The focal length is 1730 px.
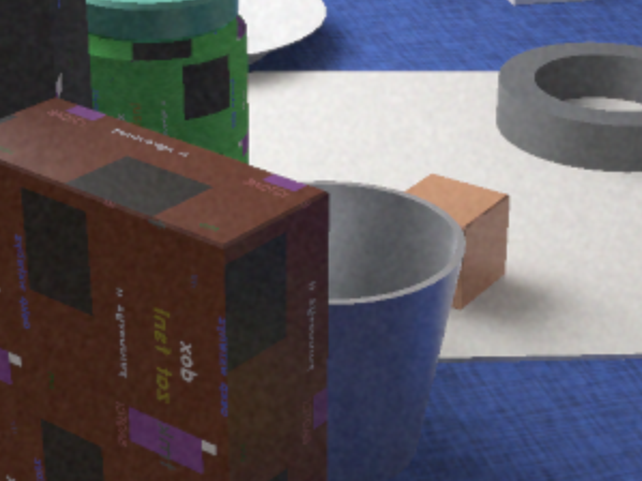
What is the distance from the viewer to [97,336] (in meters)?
0.430

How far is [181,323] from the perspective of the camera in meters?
0.408

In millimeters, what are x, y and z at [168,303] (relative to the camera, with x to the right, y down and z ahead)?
(-36, 15, 409)

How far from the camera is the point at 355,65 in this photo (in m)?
0.941

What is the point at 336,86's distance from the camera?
0.907m

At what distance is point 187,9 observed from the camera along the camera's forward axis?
0.631 meters

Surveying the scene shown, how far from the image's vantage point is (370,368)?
21.77 inches

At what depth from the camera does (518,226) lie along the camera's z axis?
762 mm

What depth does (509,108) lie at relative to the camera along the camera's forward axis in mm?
838

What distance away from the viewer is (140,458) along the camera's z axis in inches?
17.22
